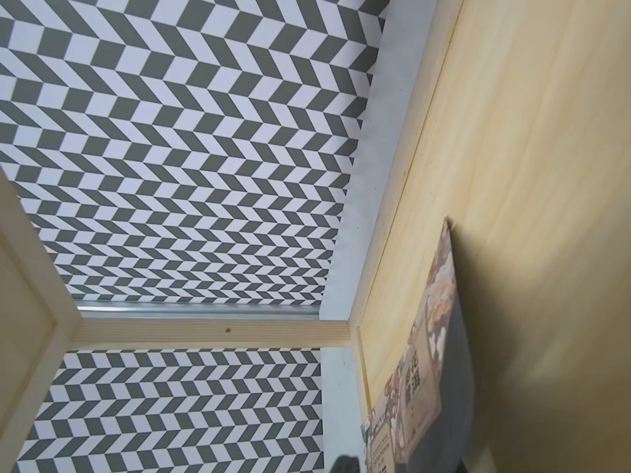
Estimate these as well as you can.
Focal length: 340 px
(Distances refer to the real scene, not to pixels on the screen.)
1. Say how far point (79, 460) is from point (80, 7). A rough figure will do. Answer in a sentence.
From point (79, 460) to point (80, 7) it is 520 mm.
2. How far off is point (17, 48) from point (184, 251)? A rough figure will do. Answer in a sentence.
Going straight from point (184, 251) to point (17, 48) covers 284 mm.
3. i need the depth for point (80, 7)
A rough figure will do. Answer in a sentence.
The distance between the lens and point (80, 7) is 346 mm.
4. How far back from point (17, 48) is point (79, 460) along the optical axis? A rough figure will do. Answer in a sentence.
How much farther point (79, 460) is than point (17, 48) from the camera: 140 mm.
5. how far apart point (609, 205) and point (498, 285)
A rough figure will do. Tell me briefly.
Straight-line distance, point (609, 205) to point (498, 285): 40 mm.
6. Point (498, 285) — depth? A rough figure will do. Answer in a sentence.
Point (498, 285) is at a depth of 94 mm.
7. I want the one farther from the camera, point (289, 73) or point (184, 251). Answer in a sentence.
Between point (289, 73) and point (184, 251), the object deeper in the scene is point (184, 251).
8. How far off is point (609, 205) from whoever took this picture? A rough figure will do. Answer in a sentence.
The camera is separated from point (609, 205) by 59 mm.
